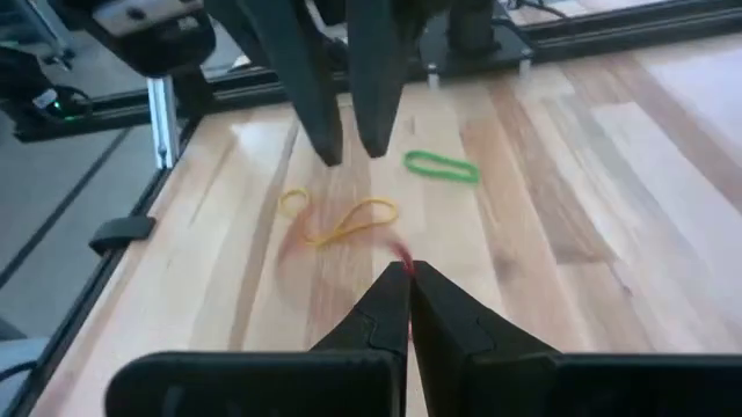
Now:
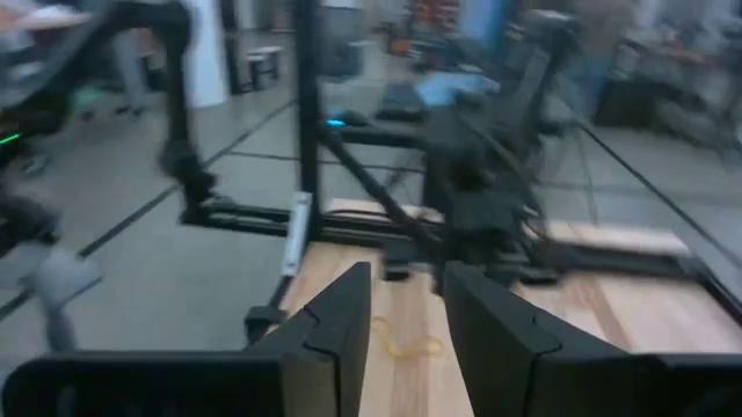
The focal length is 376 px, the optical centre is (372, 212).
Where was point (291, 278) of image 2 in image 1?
[166, 171]
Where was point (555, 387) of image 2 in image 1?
on the gripper
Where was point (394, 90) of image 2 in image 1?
out of view
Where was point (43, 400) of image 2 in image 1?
on the gripper
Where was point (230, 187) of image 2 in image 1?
hidden
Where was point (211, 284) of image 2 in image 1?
hidden
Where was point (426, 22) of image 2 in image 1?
out of view
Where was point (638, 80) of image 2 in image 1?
out of view
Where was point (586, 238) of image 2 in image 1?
[606, 3]
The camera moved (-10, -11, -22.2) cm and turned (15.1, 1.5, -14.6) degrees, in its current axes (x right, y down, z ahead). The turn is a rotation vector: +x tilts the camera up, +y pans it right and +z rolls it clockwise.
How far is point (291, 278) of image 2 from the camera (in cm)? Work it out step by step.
Match in image 1: (166, 171)
Lens distortion: small
With the camera's turn undone = (166, 171) rotated by (-15.1, -1.5, 14.6) degrees = (160, 217)
Parallax in x = 160 - 291 = -131 px
Pixels from centre = 160 - 372 = -212 px
Depth = (focal length * move right - pixels from centre * move ahead) / parallax = (376 * (-10) - (-212) * (-22.2)) / (-131) = (-3760 - 4706.4) / (-131) = -8466.4 / (-131) = 64.6 cm
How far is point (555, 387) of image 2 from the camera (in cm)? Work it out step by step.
Match in image 1: it moves with the camera, so can't triangulate
Depth: about 5.3 cm
